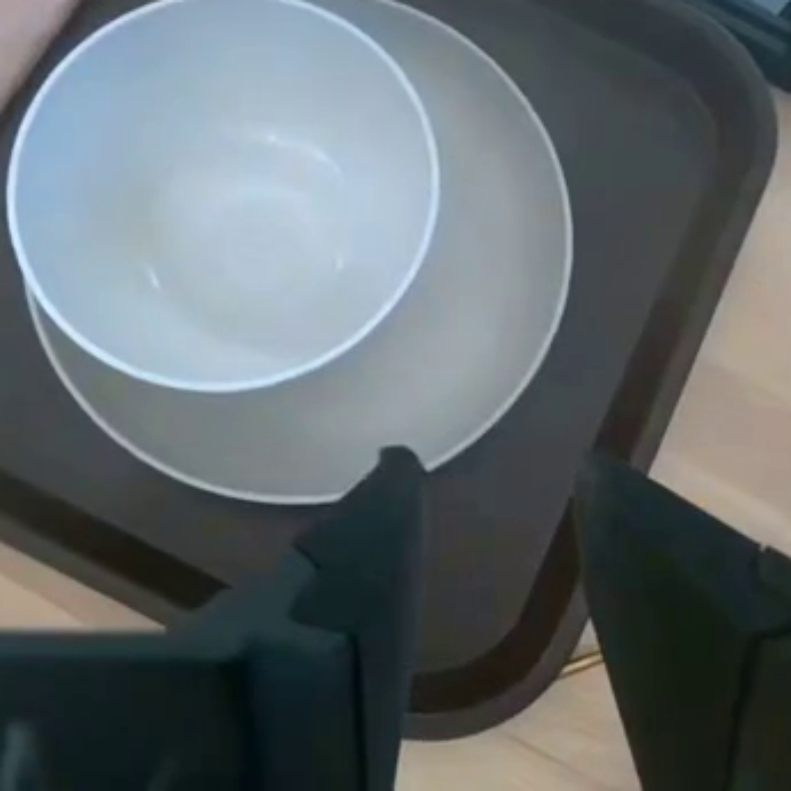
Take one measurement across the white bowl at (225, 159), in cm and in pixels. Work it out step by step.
Physical size ≈ 14.8 cm
Edges: (8, 191), (436, 191)
Size in the image = 436 − 8 = 428 px
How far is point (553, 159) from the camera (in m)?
0.32
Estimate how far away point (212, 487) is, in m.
0.29
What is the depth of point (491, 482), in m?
0.32
